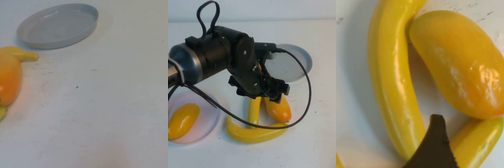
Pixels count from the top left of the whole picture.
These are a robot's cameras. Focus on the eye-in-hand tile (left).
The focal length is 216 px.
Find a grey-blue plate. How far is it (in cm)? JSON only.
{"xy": [59, 25], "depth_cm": 50.0}
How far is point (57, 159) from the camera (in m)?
0.25
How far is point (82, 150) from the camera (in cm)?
25.4
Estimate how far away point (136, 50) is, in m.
0.40
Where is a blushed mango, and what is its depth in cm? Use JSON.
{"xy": [8, 82], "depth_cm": 29.6}
